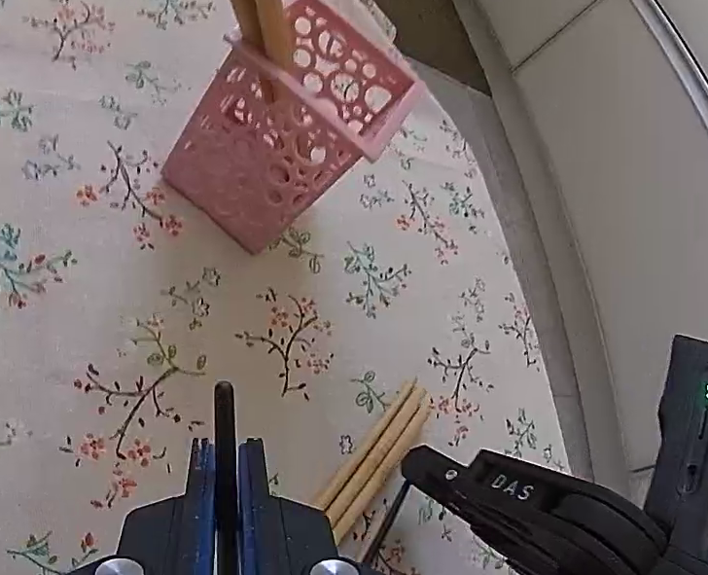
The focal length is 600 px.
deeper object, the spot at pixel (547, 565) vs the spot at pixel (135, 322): the spot at pixel (135, 322)
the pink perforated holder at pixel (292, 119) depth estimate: 23.9 centimeters
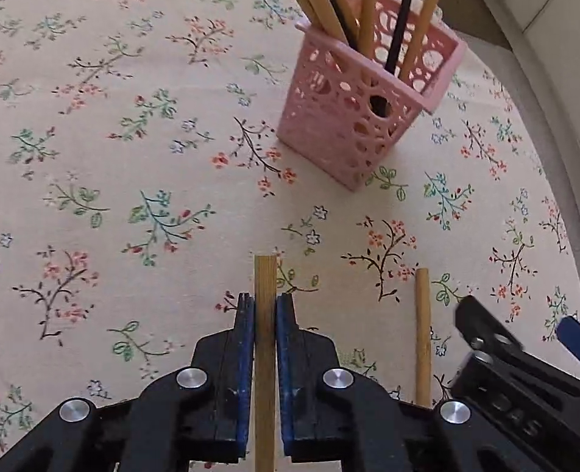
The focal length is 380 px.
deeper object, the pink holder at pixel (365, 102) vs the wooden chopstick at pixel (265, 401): the pink holder
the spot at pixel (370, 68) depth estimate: 15.8 centimeters
